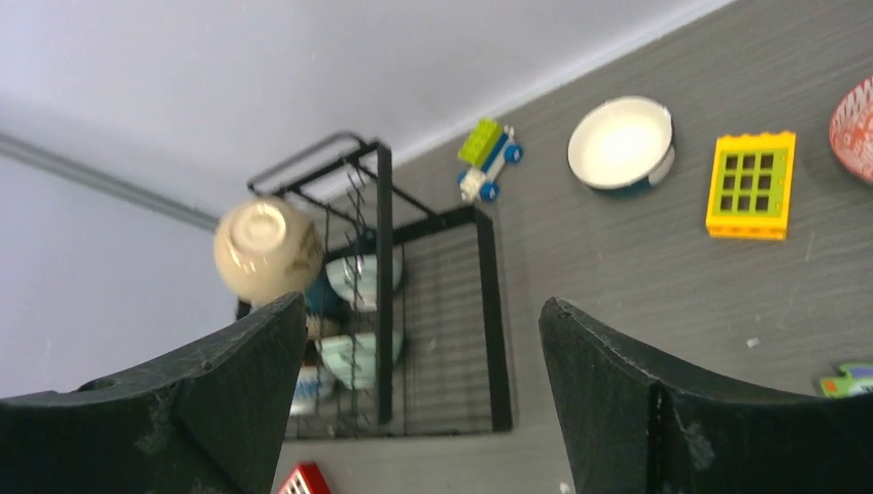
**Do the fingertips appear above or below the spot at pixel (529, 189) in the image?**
Below

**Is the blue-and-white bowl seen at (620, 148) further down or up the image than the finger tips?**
Up

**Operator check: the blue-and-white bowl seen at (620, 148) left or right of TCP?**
right

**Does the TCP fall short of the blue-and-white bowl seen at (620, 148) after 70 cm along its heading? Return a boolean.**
False

